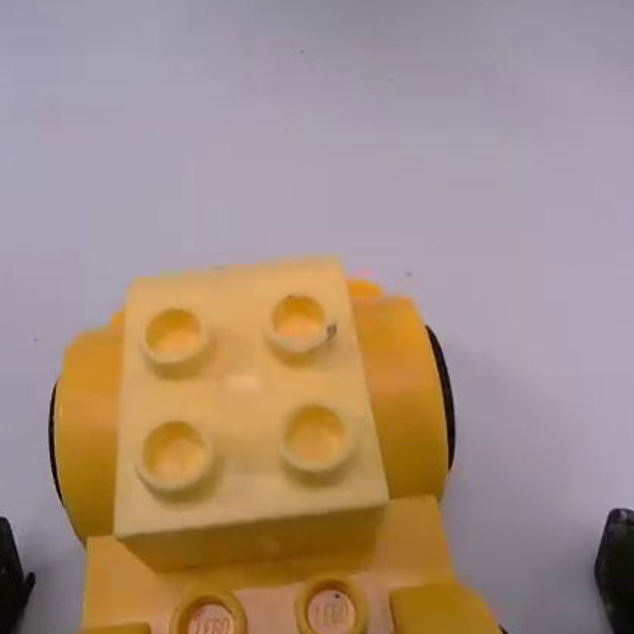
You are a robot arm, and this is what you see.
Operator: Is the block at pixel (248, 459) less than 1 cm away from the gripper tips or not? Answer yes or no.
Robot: no
